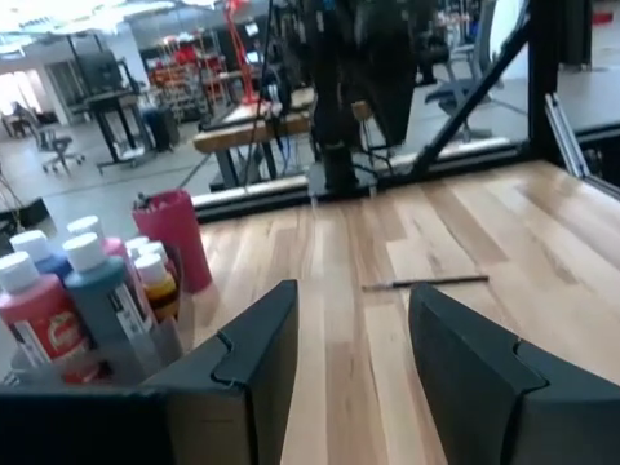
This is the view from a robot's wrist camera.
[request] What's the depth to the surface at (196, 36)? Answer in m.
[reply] Depth: 4.799 m.
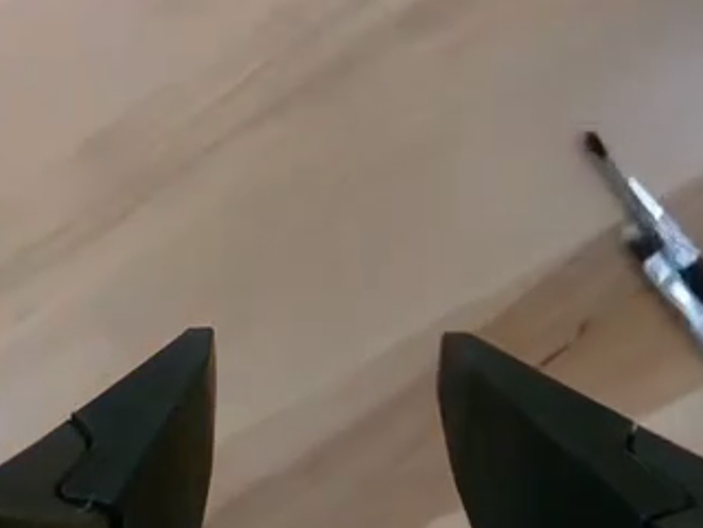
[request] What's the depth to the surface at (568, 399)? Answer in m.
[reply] Depth: 0.084 m.
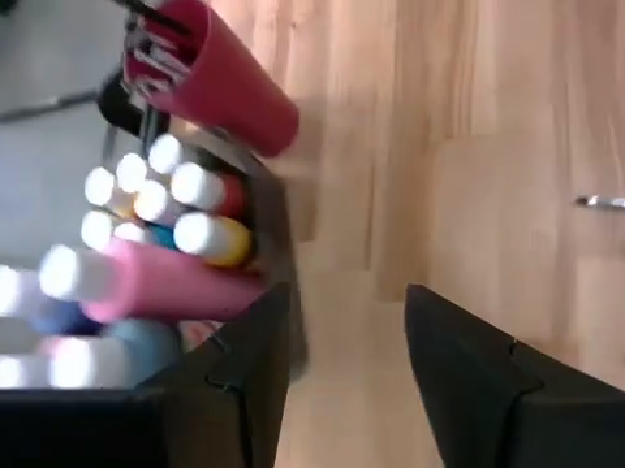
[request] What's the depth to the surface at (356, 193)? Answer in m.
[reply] Depth: 0.332 m.
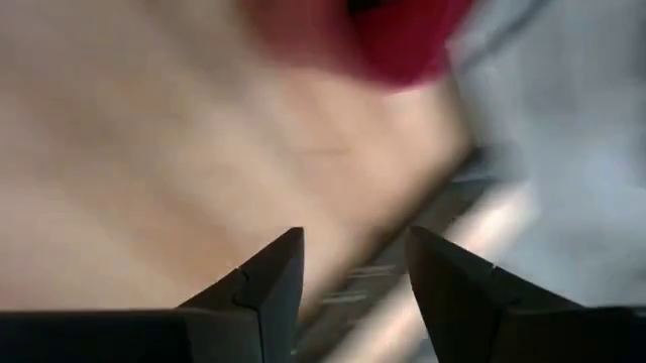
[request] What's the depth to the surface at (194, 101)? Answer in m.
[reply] Depth: 0.227 m.
